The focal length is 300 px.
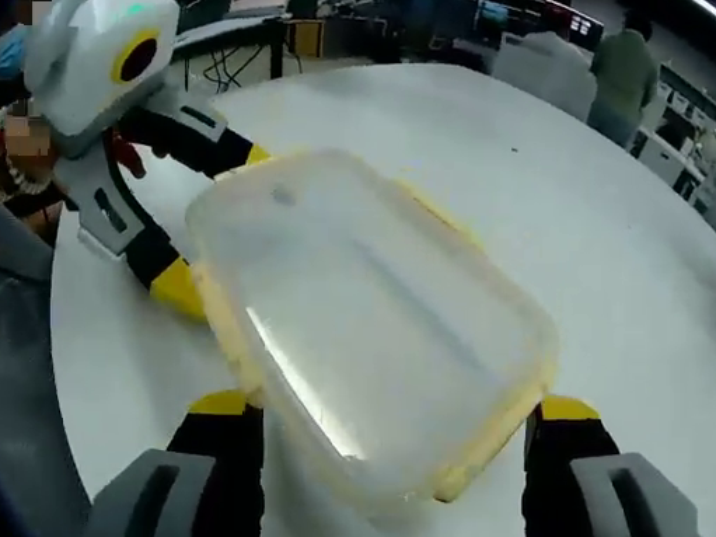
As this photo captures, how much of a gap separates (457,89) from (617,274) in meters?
0.571

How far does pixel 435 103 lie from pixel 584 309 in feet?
1.474

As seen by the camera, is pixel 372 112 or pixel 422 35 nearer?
pixel 372 112

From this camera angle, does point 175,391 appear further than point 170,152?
No

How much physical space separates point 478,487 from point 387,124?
417 mm

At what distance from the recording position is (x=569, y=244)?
243 mm

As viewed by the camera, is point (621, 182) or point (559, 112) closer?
point (621, 182)

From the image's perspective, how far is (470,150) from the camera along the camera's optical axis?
13.76 inches

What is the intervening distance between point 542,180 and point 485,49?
4802mm

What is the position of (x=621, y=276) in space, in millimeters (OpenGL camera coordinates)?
(273, -10, -219)

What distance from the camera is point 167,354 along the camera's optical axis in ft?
0.507

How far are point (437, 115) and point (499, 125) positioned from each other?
121 mm

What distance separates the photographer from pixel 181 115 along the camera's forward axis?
145 millimetres

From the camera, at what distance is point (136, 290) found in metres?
0.181

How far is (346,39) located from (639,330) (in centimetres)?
576.7

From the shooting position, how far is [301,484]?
0.116 m

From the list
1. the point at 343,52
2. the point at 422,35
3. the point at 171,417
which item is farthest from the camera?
the point at 343,52

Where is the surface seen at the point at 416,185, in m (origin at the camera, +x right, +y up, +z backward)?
(0.057, 0.082, -0.280)

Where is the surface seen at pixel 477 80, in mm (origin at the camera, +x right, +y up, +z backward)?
(351, 581, -724)

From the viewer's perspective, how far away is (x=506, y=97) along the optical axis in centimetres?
62.9

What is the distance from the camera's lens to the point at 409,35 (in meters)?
3.828

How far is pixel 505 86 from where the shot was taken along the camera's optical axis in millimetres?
755

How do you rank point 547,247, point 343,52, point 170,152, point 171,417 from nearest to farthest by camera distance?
point 171,417 < point 170,152 < point 547,247 < point 343,52
